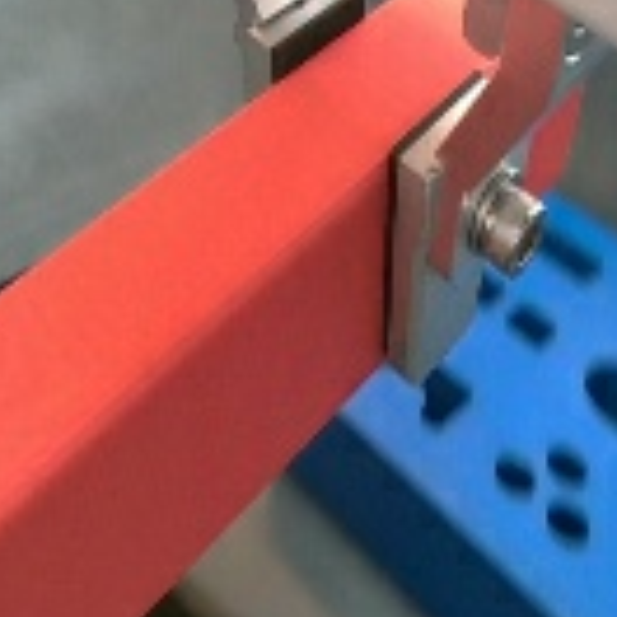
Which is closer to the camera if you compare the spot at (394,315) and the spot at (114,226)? spot at (114,226)
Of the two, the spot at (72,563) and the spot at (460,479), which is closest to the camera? spot at (72,563)
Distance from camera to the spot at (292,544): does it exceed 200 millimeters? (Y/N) Y
